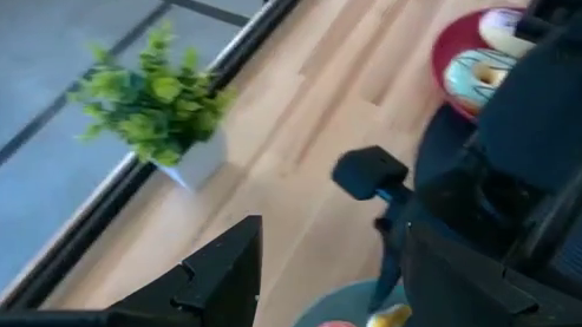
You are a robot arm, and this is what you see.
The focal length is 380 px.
Operator: For this image, determine the depth of the surface at column 534, row 76. I need it in mm.
Robot: 164
Operator: The surface at column 227, row 243 is how far from the surface at column 242, row 301, in mm?
Robot: 13
Operator: Who's farther from the camera here, the surface at column 242, row 301 or the surface at column 32, row 142?
Robot: surface at column 32, row 142
